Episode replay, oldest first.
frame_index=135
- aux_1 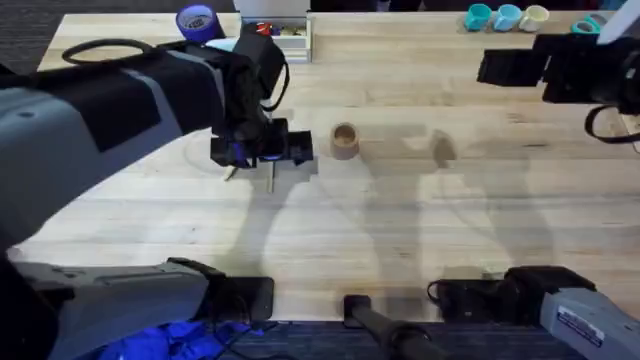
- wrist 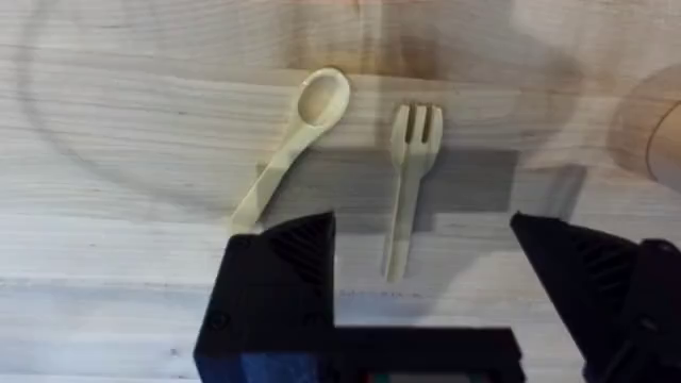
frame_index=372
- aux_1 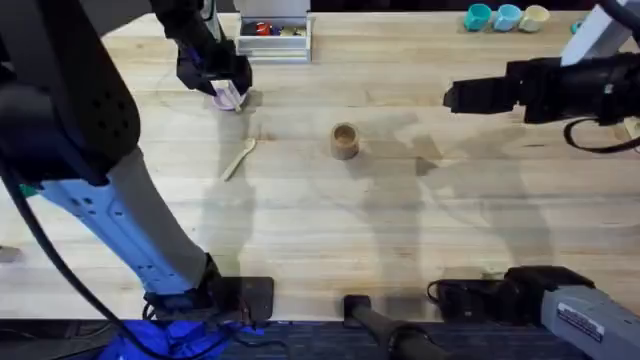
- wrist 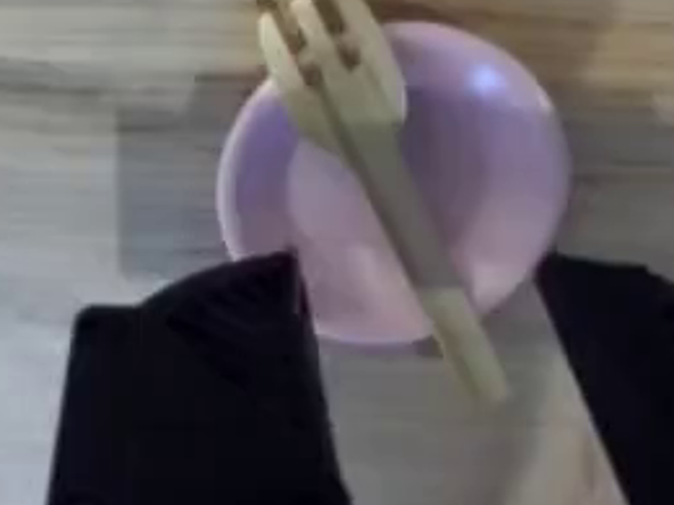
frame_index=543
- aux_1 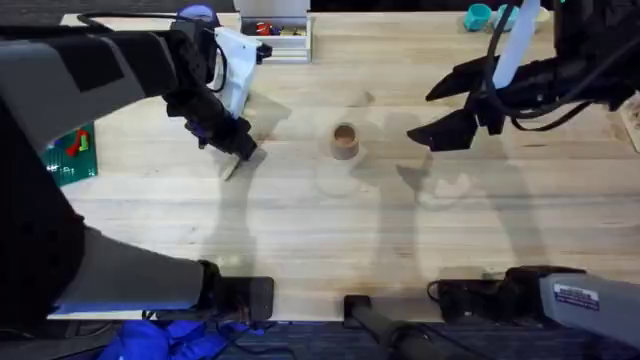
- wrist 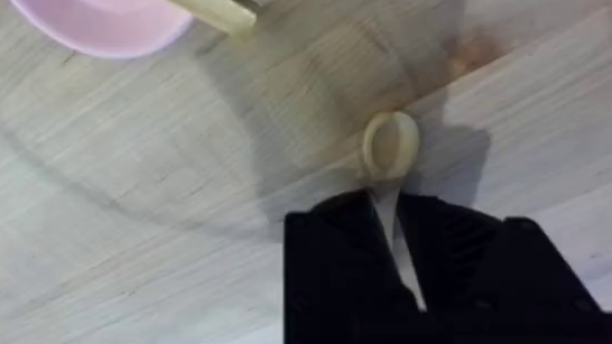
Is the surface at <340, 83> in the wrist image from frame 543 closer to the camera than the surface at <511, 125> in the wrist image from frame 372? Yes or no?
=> Yes.
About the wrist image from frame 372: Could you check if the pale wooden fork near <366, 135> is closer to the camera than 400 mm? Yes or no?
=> Yes.
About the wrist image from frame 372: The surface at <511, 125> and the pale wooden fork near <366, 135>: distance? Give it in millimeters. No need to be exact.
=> Around 34 mm.
